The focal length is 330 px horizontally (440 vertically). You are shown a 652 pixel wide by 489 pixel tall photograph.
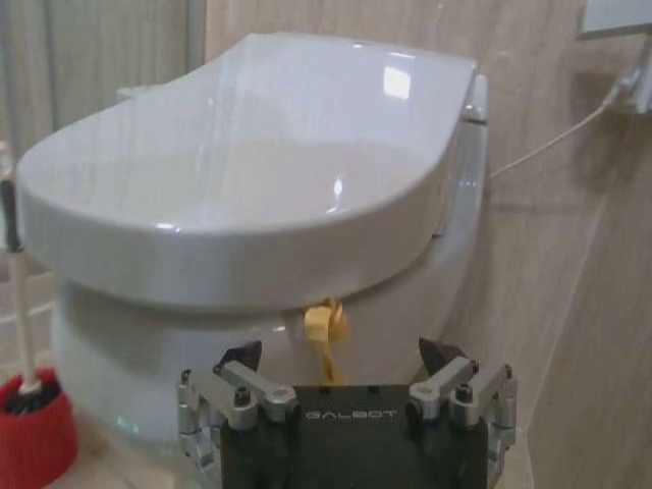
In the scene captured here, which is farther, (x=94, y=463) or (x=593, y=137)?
(x=593, y=137)

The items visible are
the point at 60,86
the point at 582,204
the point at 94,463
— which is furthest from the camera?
the point at 60,86

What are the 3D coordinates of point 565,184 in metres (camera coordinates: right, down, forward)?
(0.449, -0.092, 0.624)

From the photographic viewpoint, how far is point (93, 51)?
29.41 inches

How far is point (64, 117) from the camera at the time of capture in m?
0.724

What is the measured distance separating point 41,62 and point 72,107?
0.300 ft

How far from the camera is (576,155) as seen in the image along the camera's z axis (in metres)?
0.620

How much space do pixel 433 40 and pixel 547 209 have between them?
14.41 inches

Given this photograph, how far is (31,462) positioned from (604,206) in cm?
97.1

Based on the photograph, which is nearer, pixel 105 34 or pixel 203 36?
pixel 105 34

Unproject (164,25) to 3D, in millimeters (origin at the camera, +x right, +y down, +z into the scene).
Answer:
(-440, -448, 879)

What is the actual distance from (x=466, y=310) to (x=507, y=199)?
0.656 ft

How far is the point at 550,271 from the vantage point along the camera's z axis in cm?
64.4

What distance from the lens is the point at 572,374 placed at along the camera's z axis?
63.5cm

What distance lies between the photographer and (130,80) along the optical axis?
2.788 ft

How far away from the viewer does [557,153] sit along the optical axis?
635mm

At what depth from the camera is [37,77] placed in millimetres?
651

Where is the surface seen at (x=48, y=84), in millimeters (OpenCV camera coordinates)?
(-575, -254, 674)

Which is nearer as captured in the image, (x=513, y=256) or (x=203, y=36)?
(x=513, y=256)

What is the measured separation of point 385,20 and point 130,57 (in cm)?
64.0

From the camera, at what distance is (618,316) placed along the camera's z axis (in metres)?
0.533

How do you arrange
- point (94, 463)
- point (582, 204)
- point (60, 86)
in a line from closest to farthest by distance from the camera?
point (94, 463)
point (582, 204)
point (60, 86)

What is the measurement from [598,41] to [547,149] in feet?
0.555
